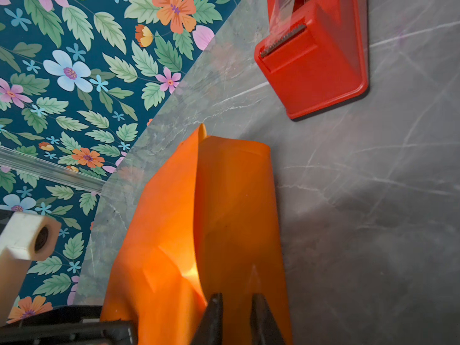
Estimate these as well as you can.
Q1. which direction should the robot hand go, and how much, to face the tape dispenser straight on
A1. Shift it 52 millimeters right and 92 millimeters up.

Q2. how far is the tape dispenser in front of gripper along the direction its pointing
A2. About 85 millimeters along the axis.

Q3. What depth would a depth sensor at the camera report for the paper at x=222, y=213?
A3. Looks like 117 millimeters.

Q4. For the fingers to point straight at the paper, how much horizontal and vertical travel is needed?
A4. Move 5 millimeters left and 21 millimeters up to align with the paper.

